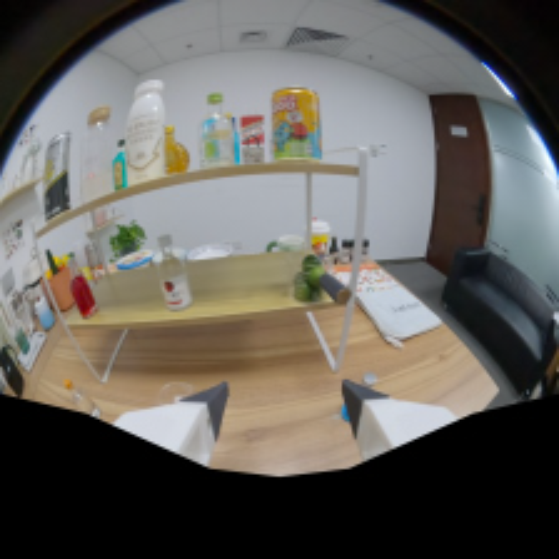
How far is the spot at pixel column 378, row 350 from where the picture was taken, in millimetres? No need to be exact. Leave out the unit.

397

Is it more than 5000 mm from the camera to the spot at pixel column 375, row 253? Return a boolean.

false

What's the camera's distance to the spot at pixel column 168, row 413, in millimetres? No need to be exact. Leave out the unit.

74

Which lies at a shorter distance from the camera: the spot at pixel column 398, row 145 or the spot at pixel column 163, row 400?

spot at pixel column 163, row 400

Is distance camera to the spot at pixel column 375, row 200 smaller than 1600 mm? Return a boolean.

false

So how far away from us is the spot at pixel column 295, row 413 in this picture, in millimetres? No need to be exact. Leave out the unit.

294

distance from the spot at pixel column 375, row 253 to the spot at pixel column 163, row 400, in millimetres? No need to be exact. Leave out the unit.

2634

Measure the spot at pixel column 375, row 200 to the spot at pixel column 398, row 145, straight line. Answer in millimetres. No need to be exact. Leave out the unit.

774

